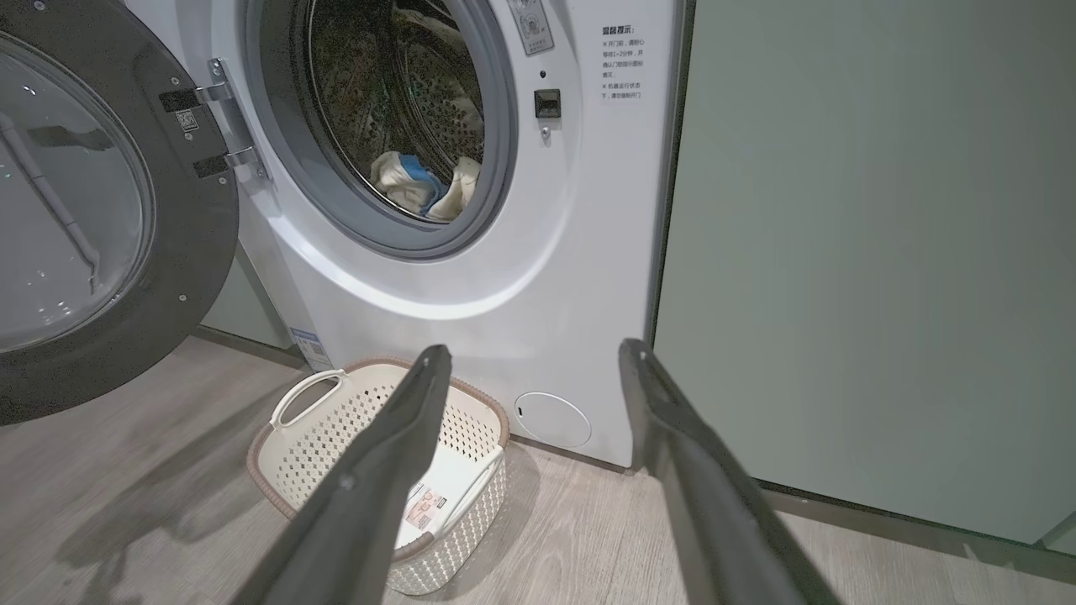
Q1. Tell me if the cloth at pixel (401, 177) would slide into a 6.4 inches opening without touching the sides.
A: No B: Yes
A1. B

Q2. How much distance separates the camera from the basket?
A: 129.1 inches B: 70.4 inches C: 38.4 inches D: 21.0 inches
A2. D

